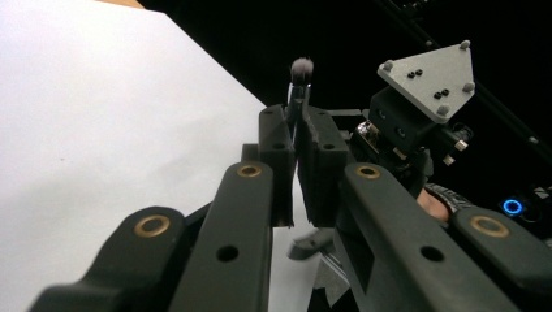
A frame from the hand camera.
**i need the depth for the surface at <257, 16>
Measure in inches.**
It's 34.0 inches away.

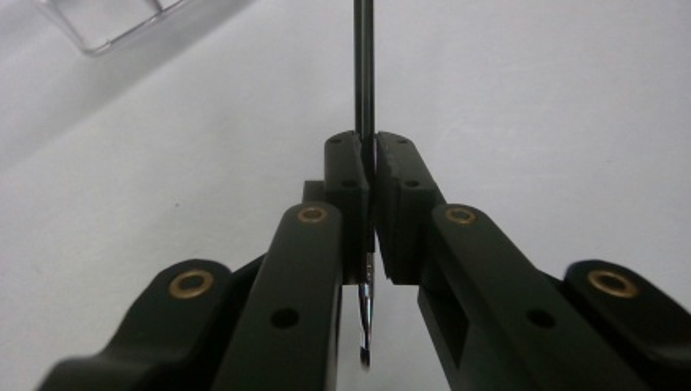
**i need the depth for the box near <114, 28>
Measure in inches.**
It's 7.0 inches away.

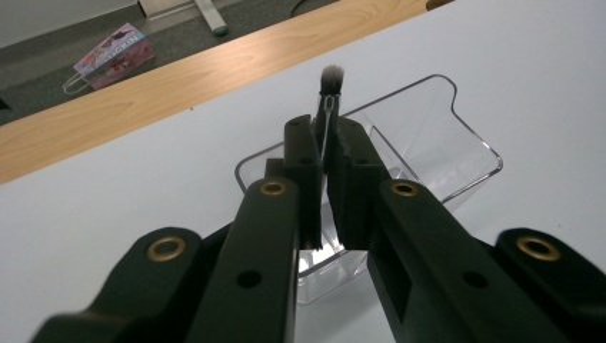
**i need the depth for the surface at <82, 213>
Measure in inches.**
It's 9.7 inches away.

